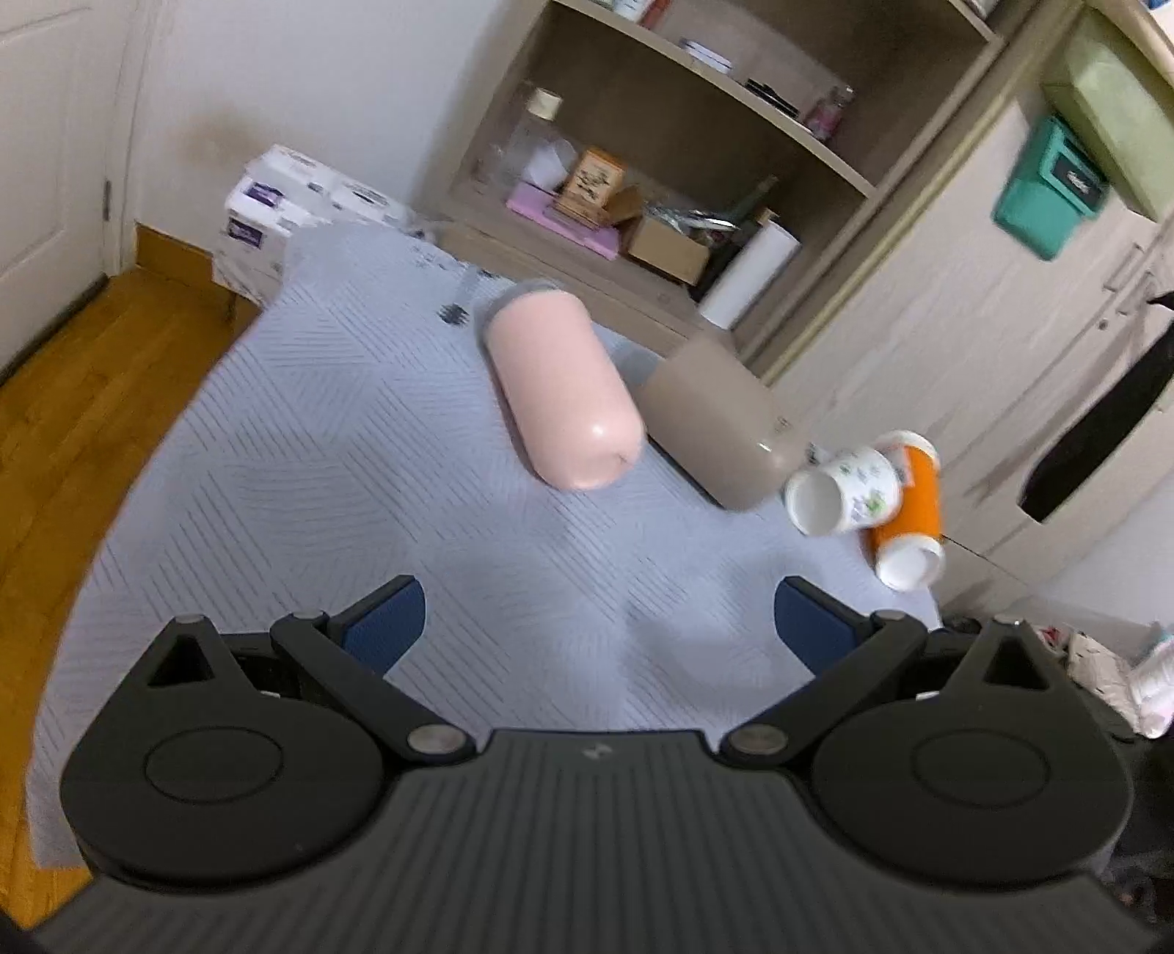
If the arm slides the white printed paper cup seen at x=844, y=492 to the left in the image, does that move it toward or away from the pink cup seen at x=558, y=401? Toward
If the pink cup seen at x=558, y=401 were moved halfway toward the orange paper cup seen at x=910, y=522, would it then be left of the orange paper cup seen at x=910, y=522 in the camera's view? Yes
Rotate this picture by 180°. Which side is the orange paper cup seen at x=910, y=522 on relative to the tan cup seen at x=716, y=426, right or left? Left
